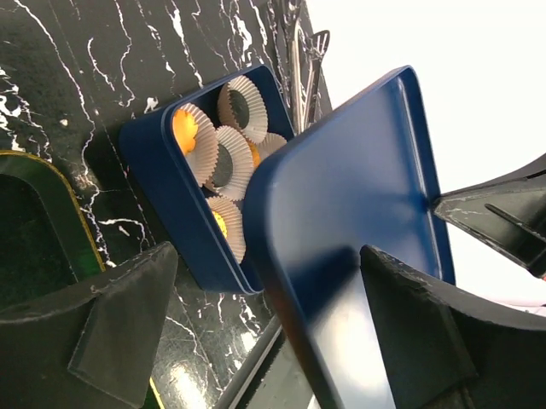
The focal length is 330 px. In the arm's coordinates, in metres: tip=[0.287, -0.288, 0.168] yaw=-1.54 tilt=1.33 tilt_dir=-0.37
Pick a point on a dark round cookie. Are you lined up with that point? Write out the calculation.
Dark round cookie: at (240, 106)
Going straight down, the gripper lands at: (269, 250)
Gap right in the picture ≈ 0.146 m (measured parallel to the ground, though from here the point appears left of the landing spot)
Gap up in the picture ≈ 0.188 m
Picture right, in the arm's axes = (cos(yaw), sin(yaw)) = (cos(-1.54), sin(-1.54)) = (0.031, -1.000)
Picture up, in the arm's axes = (-sin(yaw), cos(yaw)) = (1.000, 0.031)
Move = gap right × picture right + gap up × picture up = 0.146 × (0.031, -1.000) + 0.188 × (1.000, 0.031) = (0.193, -0.140) m
Target = tip + move = (0.287, -0.288) + (0.193, -0.140) = (0.480, -0.428) m
Distance to move = √(0.193² + (-0.140)²) = 0.238 m
Lined up (within 0.02 m)? 0.238 ≥ 0.02, so no
